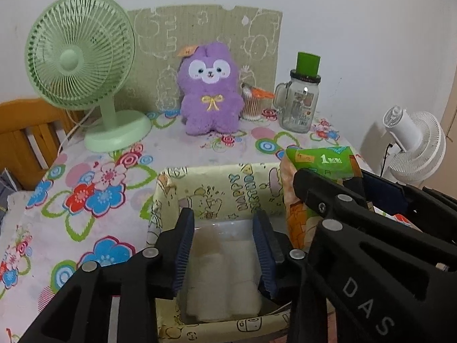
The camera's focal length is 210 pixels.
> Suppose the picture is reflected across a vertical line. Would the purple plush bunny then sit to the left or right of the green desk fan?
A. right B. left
B. left
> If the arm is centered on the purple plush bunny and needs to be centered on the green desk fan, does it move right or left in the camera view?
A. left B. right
A. left
